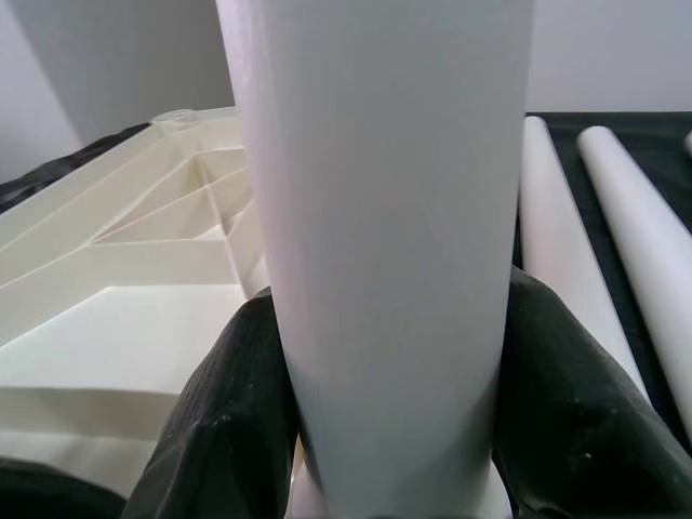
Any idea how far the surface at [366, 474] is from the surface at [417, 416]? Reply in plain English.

In the real scene, the surface at [366, 474] and the surface at [417, 416] are separated by 1.4cm, point to point.

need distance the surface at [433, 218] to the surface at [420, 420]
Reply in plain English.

Going straight from the surface at [433, 218] to the surface at [420, 420] covers 2.9cm.

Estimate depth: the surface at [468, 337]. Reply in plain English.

The distance between the lens and the surface at [468, 337] is 5.8cm.

